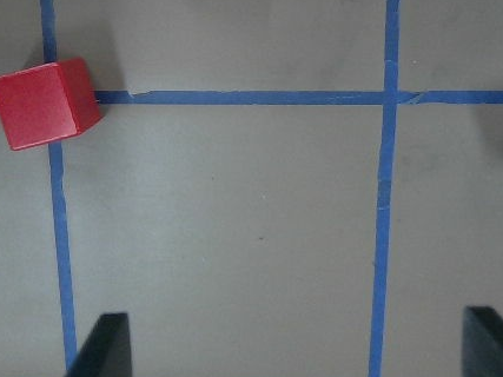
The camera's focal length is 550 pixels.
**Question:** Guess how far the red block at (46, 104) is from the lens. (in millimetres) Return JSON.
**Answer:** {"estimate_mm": 350}

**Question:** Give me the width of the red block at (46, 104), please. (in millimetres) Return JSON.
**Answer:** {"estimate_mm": 63}

